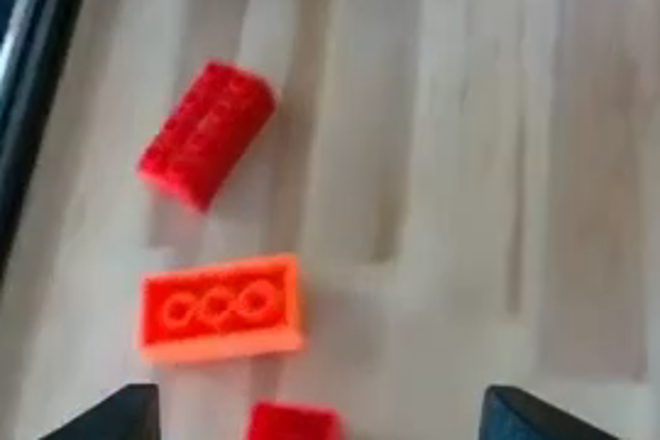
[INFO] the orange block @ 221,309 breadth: 1.5 inches.
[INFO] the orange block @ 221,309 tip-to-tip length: 2.6 inches.
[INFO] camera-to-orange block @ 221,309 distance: 12.5 inches.
